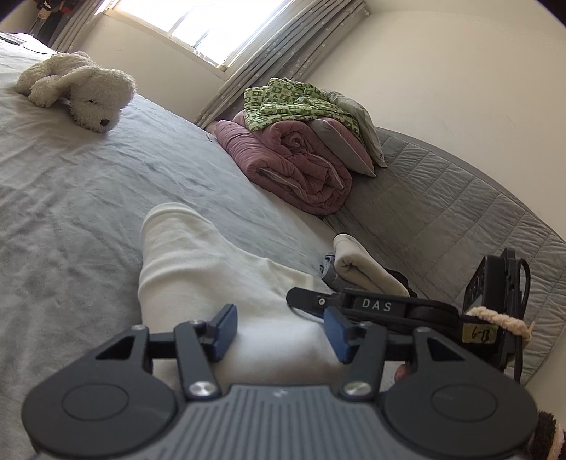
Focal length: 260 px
the surface at 368,143 or the padded headboard at 442,212 farther away = The surface at 368,143.
farther target (the grey bed sheet at 71,184, the white garment at 198,269) = The grey bed sheet.
point-to-point distance the white garment at 198,269–the surface at 368,143 = 114 centimeters.
the surface at 391,99 range from camera = 138 centimeters.
nearer to lens (the surface at 328,262 / the surface at 269,40) = The surface at 328,262.
